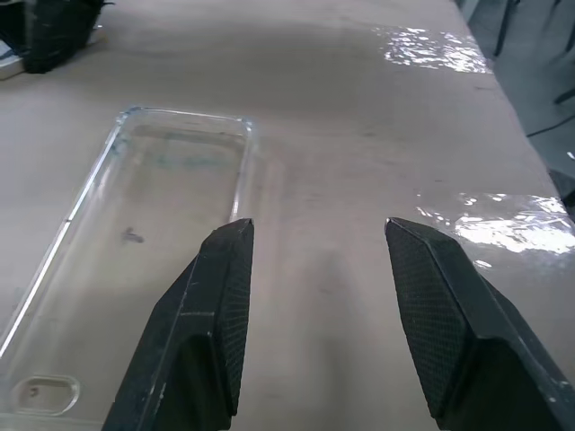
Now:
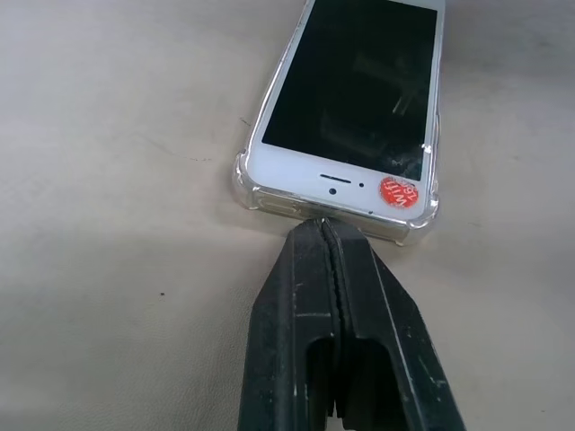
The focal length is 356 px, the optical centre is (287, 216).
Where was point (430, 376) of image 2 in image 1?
on the gripper
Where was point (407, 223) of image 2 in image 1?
moved
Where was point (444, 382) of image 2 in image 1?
on the gripper
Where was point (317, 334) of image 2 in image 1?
on the gripper
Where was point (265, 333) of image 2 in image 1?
on the gripper
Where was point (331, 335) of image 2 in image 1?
on the gripper
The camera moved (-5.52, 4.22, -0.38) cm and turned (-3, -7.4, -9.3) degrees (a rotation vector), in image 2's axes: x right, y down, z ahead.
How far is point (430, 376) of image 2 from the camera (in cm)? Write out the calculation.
Match in image 1: it moves with the camera, so can't triangulate
Depth ≈ 5.3 cm
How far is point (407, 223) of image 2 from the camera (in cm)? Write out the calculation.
Match in image 1: it moved, so can't triangulate
Depth ≈ 10.0 cm
